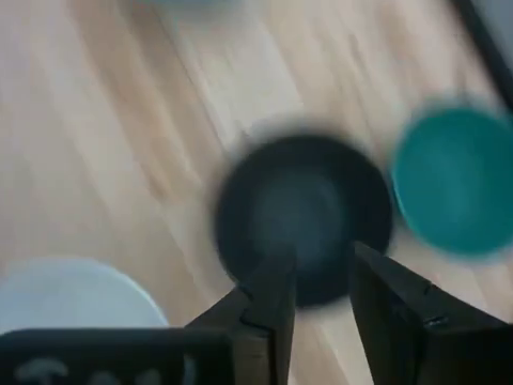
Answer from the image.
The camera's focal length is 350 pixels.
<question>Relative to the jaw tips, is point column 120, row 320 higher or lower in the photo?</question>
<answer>lower</answer>
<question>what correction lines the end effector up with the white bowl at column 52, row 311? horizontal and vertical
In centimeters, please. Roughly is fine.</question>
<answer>20 to the left / 13 down</answer>
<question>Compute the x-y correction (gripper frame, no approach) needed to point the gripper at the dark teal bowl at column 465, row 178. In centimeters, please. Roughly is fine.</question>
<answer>17 to the right / 5 down</answer>
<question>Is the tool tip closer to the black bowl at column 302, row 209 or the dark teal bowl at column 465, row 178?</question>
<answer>black bowl</answer>
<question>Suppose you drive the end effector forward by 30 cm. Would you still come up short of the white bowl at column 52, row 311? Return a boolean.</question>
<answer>false</answer>
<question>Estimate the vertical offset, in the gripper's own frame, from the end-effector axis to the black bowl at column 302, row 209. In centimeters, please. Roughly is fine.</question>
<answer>7 down</answer>
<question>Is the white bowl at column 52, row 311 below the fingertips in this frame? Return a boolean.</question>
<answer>true</answer>
